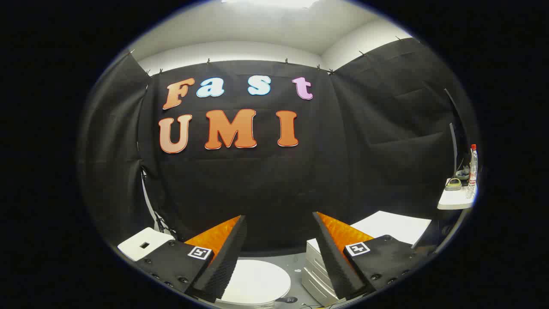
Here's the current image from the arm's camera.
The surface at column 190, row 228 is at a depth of 99.7 centimeters.
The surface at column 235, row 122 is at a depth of 100.3 centimeters.
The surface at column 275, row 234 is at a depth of 113.8 centimeters.
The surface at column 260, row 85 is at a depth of 102.7 centimeters.
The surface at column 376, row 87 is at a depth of 72.9 centimeters.
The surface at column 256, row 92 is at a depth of 102.3 centimeters.
